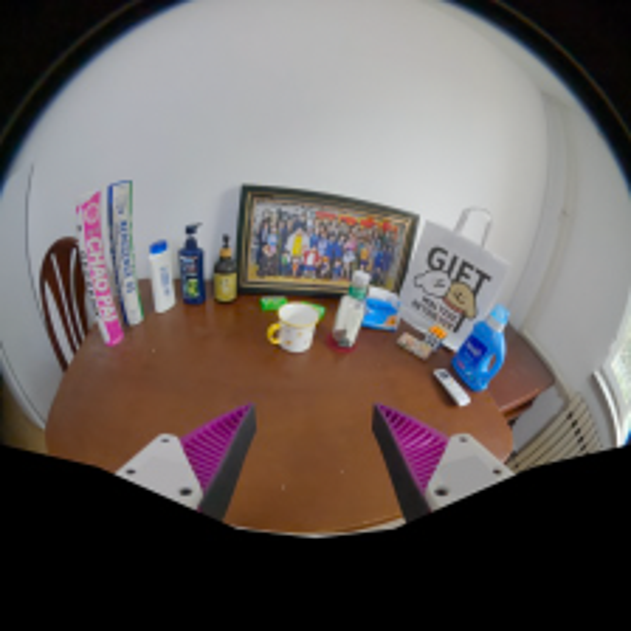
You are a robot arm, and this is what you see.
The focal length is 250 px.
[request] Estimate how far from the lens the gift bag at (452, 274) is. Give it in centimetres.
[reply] 65.8 centimetres
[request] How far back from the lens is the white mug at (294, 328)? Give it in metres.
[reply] 0.545 metres
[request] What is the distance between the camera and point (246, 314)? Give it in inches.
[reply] 27.1 inches
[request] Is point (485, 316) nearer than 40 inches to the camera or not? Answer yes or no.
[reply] Yes
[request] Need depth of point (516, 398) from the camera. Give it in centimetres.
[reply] 66.1 centimetres
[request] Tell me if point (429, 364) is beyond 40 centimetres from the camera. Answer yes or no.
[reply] Yes
